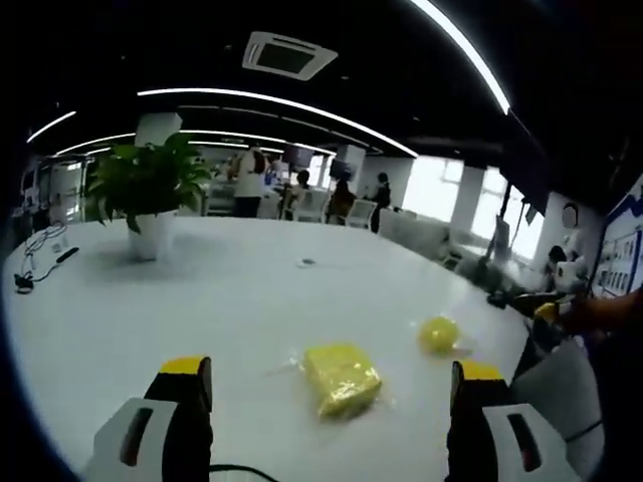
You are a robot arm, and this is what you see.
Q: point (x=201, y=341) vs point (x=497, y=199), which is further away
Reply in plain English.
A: Given point (x=201, y=341) and point (x=497, y=199), the farther one from the lens is point (x=497, y=199).
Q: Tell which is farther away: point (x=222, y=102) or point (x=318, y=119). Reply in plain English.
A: Of point (x=222, y=102) and point (x=318, y=119), the one with the larger depth is point (x=318, y=119).
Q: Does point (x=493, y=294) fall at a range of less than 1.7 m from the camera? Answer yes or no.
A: Yes
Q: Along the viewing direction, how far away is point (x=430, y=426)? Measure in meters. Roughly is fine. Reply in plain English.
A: Along the camera's viewing axis, point (x=430, y=426) is 0.19 m out.
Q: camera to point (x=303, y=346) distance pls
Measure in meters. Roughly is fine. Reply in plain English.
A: The z-distance from the camera to point (x=303, y=346) is 0.31 m.
